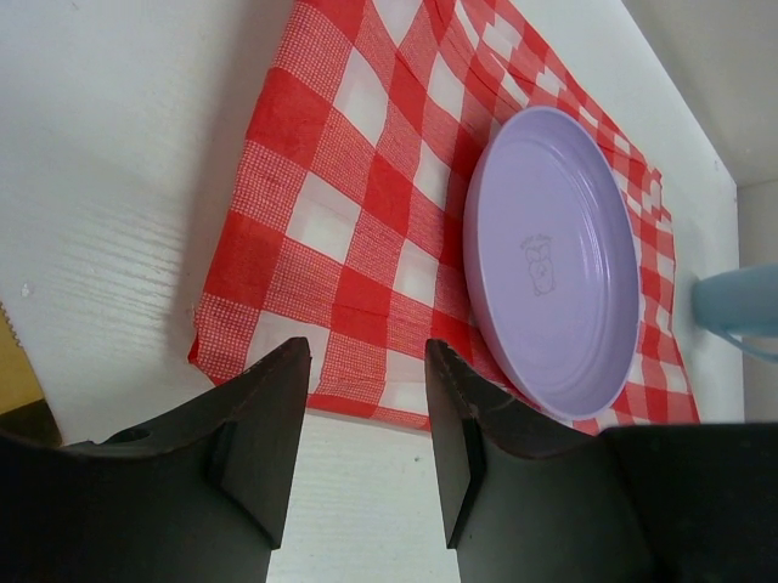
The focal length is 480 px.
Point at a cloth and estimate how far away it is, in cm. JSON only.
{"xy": [387, 94], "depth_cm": 21.5}
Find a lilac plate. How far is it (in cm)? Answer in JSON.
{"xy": [550, 248], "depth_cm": 32.7}
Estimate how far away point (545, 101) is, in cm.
34.7
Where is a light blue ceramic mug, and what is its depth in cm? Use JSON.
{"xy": [733, 303], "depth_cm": 52.1}
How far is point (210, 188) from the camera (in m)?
0.183
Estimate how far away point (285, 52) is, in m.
0.173
